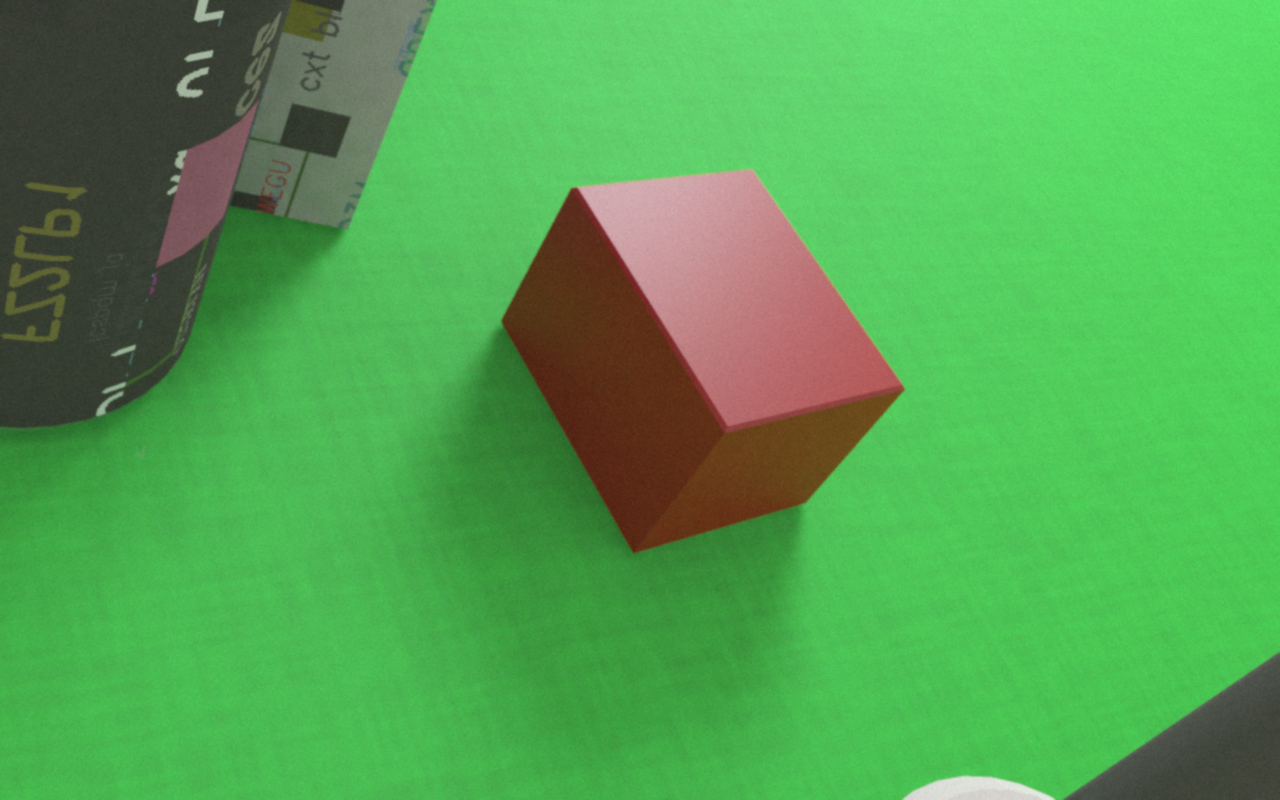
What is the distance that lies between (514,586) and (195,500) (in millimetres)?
61

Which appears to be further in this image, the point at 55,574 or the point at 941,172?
the point at 941,172

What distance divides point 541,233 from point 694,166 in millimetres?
59

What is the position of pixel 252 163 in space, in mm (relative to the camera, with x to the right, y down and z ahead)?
(-79, -48, 301)

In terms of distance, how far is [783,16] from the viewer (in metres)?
0.451

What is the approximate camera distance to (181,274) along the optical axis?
24.5cm

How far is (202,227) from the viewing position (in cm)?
24.0

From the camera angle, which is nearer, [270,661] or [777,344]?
[270,661]

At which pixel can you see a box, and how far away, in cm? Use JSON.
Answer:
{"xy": [694, 353], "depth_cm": 27.6}

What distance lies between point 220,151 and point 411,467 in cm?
8.2

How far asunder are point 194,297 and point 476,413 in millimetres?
66

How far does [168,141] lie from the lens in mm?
214

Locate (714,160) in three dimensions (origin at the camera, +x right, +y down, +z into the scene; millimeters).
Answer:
(20, -63, 391)

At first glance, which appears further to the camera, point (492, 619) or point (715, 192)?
point (715, 192)

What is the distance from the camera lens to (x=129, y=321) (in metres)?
0.243

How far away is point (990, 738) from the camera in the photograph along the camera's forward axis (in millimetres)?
307

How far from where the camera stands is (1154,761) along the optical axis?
7.89 inches

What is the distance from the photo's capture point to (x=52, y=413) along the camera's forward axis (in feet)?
0.828
